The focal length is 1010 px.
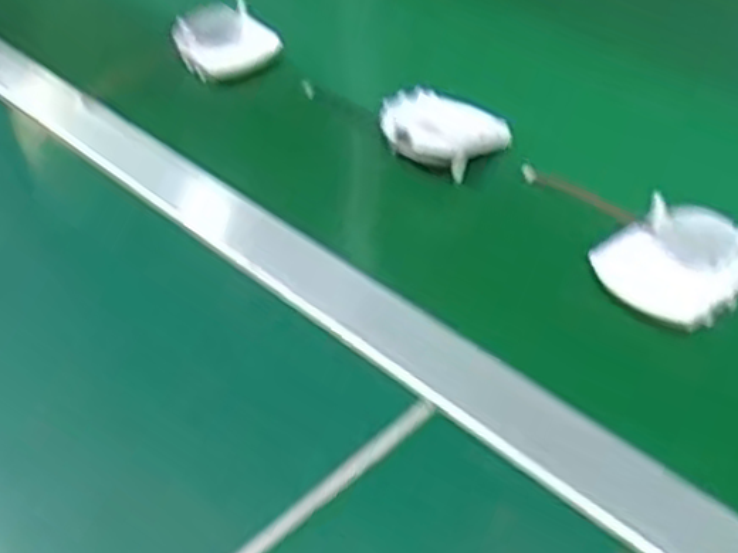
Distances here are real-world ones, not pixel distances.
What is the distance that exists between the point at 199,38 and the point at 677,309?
40.0 centimetres

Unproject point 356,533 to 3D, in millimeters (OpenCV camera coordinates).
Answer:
(-5, 105, 410)

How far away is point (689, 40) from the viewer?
2.593 feet

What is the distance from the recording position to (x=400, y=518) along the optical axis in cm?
41.5

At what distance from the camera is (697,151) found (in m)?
0.79

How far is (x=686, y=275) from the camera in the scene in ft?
1.72

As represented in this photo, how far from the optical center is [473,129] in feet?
2.01

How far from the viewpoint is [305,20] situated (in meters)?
1.12

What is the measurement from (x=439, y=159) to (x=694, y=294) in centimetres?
17.0

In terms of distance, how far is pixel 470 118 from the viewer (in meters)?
0.62

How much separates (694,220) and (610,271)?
0.179 ft

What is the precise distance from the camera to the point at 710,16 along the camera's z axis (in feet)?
2.53

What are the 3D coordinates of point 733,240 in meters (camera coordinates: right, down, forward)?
(0.185, -0.018, 0.531)

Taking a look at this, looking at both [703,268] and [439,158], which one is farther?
[439,158]

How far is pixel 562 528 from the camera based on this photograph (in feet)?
1.37

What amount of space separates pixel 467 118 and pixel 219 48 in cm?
20.4

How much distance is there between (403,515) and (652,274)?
0.20 meters

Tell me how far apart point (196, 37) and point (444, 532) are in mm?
450

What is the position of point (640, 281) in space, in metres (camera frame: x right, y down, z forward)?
(0.137, 0.003, 0.523)
